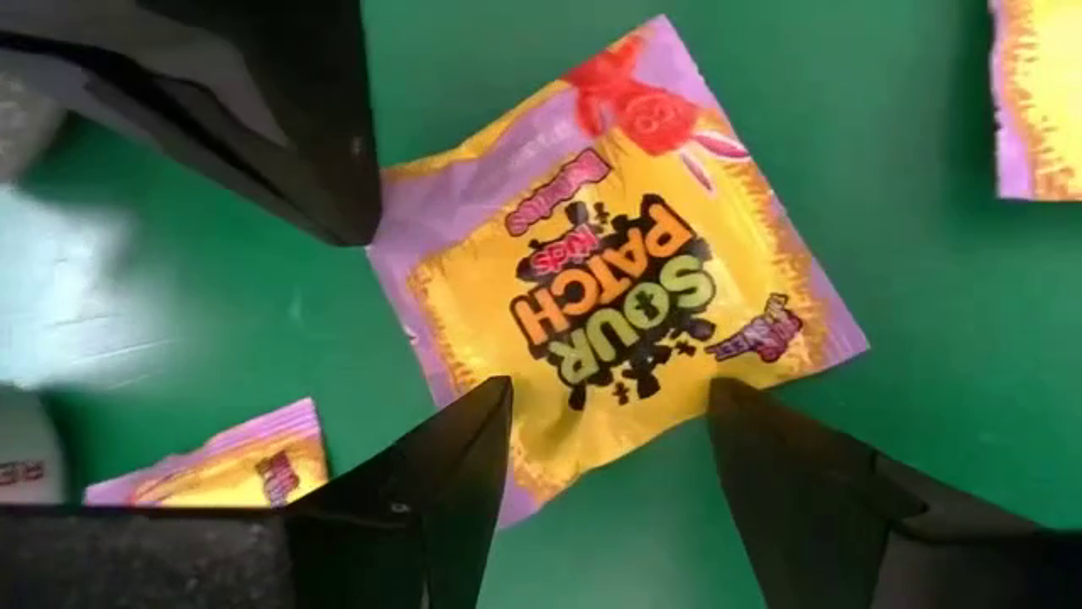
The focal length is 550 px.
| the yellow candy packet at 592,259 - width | 80 mm |
